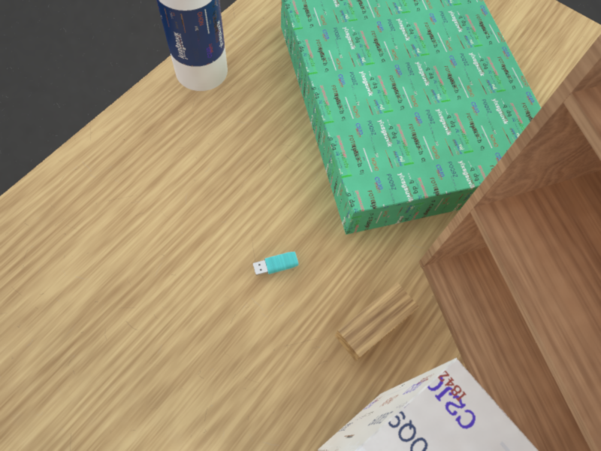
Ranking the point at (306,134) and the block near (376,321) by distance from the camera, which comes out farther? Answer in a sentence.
It would be the point at (306,134).
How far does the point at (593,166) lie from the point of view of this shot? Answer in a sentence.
The point at (593,166) sits about 14.6 inches away.
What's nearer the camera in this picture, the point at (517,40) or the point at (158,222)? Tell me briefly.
The point at (158,222).
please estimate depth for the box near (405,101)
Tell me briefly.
Close to 20.1 inches.
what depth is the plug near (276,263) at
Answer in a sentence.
The camera is 18.8 inches from the plug near (276,263).
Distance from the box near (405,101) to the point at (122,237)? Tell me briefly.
Best guess: 12.4 inches.
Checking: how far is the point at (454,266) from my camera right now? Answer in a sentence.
That's 19.2 inches.
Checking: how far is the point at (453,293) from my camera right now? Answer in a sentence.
It's about 18.8 inches away.
